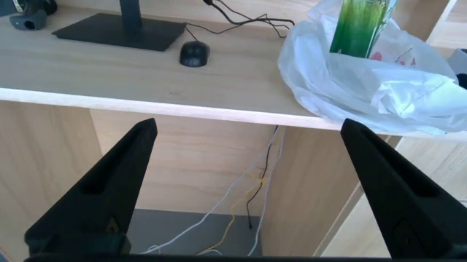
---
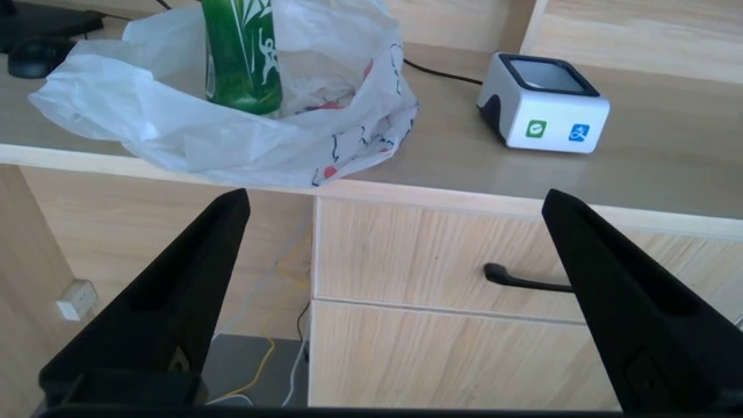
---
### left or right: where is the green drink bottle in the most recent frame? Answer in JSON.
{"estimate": "left"}

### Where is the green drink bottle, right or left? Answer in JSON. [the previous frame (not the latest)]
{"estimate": "right"}

